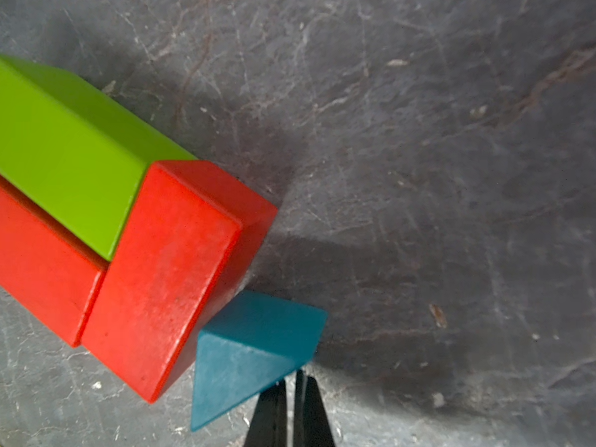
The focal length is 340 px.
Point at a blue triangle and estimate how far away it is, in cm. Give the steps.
Location: (249, 349)
Endpoints: (222, 310), (268, 387)
Apparent size = √((268 - 222)² + (387 - 310)²) = 90 px
Physical size ≈ 2.4 cm
Depth = focal length · physical size / apparent size = 340 · 2.4 / 90 = 9.1 cm
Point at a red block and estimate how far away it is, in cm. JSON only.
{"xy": [165, 268], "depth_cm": 9.0}
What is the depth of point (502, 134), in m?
0.088
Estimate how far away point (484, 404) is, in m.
0.099
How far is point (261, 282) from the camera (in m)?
0.115
